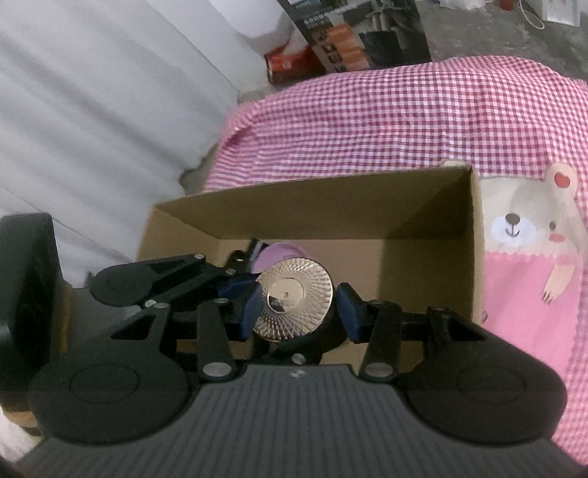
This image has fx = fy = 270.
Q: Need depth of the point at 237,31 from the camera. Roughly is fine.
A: 102 cm.
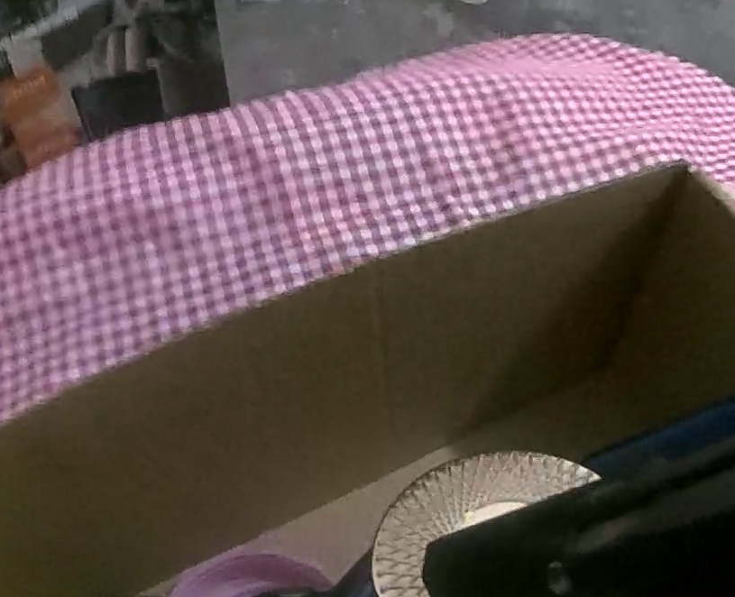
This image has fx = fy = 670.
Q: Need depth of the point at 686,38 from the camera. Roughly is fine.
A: 139 cm.
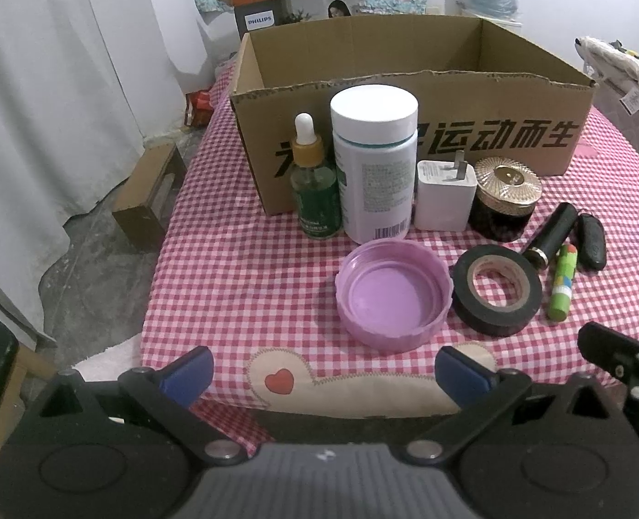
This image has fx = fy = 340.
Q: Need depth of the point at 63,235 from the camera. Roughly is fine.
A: 101 cm.
